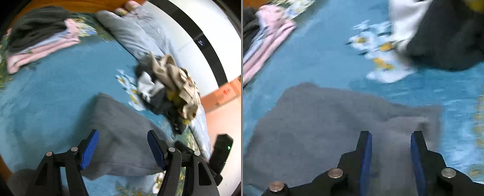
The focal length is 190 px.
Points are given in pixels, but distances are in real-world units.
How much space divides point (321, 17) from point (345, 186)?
1.642 ft

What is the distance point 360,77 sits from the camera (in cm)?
33.3

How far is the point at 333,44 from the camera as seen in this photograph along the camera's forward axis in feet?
1.34

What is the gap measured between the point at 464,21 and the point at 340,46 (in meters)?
0.25

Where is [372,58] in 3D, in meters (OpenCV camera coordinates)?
(0.016, -0.071, 0.343)

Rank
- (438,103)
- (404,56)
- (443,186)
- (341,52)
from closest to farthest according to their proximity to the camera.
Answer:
(443,186) < (438,103) < (404,56) < (341,52)

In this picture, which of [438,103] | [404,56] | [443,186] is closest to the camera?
[443,186]

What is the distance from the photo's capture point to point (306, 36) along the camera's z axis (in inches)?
18.66

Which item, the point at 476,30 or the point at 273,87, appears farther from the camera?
the point at 273,87

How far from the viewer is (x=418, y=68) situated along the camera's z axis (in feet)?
0.95

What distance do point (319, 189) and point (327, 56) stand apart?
1.160 ft

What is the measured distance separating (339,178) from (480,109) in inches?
8.44

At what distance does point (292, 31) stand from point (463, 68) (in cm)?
47.5

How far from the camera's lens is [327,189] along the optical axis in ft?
0.24

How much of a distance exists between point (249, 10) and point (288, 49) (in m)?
0.17

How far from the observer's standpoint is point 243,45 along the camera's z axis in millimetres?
448

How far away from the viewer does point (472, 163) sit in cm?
19.3

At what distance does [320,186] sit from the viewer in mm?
76

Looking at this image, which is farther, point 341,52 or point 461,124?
point 341,52

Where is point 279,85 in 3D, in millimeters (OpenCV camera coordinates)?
(-195, -26, 418)

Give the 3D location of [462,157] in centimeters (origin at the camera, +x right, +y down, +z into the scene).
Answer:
(11.5, 7.3, 20.2)

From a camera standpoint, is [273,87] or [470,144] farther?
[273,87]

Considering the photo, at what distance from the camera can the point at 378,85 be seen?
307 mm
